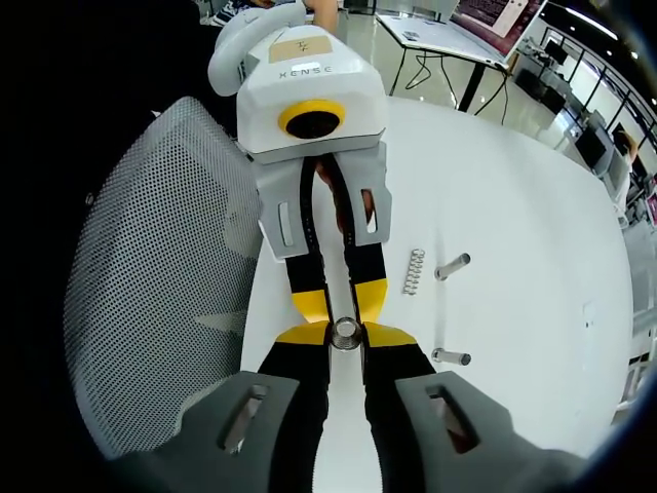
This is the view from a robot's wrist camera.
the camera and the spring located at column 346, row 332 less than 50 millimetres apart?
Options: No | Yes

No

From where this photo was taken, how far away is pixel column 427, row 226?
Options: 164 millimetres | 268 millimetres

268 millimetres

Looking at this photo, is pixel column 404, row 160 or the pin located at column 451, row 267 farther from where the picture was taken?
Options: pixel column 404, row 160 | the pin located at column 451, row 267

pixel column 404, row 160

